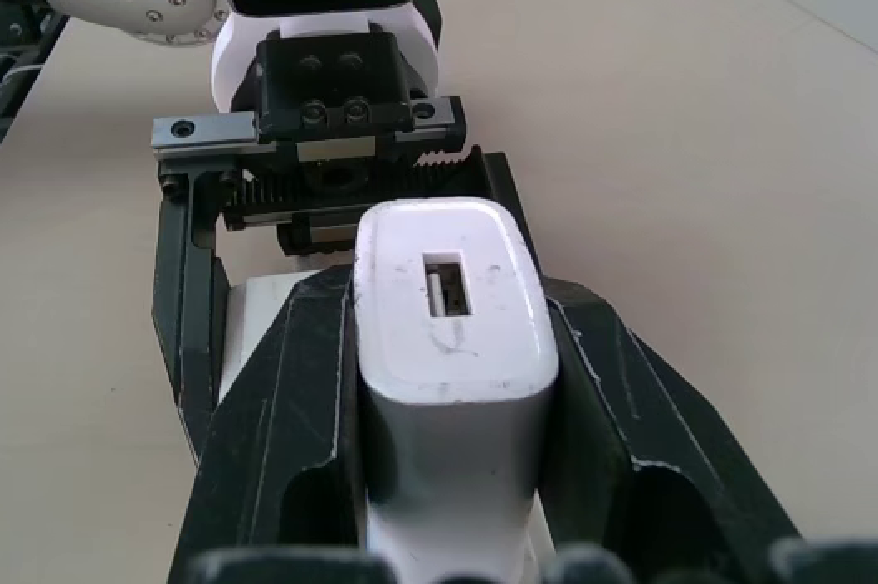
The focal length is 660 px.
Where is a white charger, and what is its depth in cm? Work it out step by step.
Position in the image: (455, 370)
Edge pixels: (366, 403), (552, 397)
Apparent span = sqrt((552 - 366)^2 + (403 - 397)^2) = 186 px
Real span ≈ 2.0 cm
Distance = focal length * real span / apparent span = 660 * 2.0 / 186 = 7.1 cm
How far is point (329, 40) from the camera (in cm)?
16.5
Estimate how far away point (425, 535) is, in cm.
8.0
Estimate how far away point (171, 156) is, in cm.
15.2
